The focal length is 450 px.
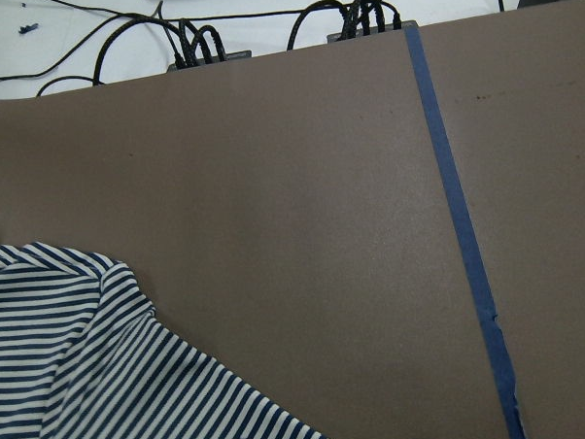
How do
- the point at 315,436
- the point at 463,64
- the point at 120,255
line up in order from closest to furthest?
1. the point at 315,436
2. the point at 120,255
3. the point at 463,64

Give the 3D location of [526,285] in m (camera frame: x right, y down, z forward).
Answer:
(0.125, 0.035, 0.240)

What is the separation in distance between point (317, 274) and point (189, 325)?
8.0 centimetres

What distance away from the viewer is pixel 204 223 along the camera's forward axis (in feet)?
0.956

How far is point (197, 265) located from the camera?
27.9 cm

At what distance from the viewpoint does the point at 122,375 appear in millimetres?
247

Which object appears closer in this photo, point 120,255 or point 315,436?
point 315,436

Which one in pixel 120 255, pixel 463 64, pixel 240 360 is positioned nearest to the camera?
pixel 240 360

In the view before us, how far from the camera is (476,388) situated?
22.1 cm

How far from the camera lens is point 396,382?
228 millimetres

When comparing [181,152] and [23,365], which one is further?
[181,152]

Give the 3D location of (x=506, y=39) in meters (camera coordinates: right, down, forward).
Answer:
(0.153, -0.129, 0.321)

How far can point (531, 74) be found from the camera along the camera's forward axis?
30.3 cm

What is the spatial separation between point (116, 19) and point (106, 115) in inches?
12.06

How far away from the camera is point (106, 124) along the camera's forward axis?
0.346 m

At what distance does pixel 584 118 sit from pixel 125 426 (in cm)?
32.5

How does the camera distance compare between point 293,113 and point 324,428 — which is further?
point 293,113

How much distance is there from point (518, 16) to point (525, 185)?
0.146m

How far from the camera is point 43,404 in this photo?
0.819 feet

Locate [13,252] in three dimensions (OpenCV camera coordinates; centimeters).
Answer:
(-18.8, 2.2, 30.2)

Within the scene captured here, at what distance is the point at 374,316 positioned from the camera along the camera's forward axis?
0.806ft

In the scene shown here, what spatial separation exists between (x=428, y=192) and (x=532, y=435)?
13.8 centimetres

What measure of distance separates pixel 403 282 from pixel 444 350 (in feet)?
0.135
